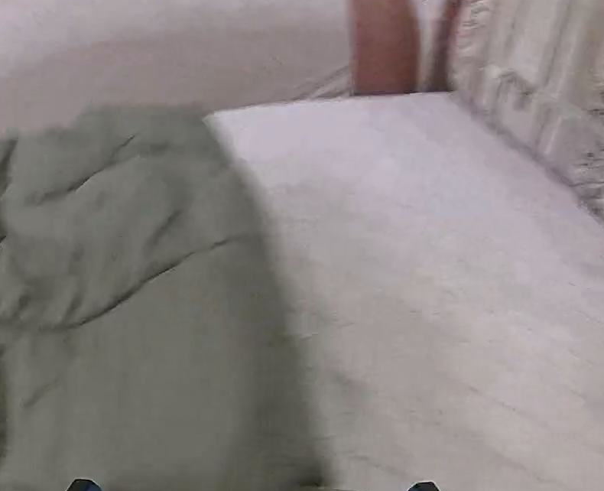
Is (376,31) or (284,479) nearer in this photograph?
(284,479)

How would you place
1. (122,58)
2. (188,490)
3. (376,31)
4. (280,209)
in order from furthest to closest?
(376,31), (122,58), (280,209), (188,490)

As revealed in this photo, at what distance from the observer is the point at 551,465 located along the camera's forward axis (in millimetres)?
192

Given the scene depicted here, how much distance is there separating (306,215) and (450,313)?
0.398 ft

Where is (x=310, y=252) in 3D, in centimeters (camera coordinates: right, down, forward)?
(0.6, 0.4, 30.0)

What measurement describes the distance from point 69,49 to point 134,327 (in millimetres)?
409

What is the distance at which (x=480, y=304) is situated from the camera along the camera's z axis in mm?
278

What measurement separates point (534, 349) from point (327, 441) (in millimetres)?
142

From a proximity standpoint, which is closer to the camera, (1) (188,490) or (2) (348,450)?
(1) (188,490)

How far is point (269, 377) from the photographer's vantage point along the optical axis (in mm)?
141

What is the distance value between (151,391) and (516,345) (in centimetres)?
21.3

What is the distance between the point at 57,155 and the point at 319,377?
181 mm

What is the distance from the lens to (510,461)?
0.638 feet

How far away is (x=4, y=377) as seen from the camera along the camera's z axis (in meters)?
0.123

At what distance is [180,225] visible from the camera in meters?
0.182

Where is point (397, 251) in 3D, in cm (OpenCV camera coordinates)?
(6.4, 0.2, 30.9)

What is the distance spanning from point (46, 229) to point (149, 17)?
35.5 cm

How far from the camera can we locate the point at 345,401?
0.216 metres

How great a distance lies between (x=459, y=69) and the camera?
526 millimetres

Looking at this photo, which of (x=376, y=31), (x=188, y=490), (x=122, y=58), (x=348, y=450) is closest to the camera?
(x=188, y=490)

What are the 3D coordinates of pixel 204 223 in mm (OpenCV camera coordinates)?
(-39, -9, 186)

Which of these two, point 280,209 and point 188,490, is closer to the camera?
point 188,490

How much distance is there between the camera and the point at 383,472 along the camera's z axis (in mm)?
188
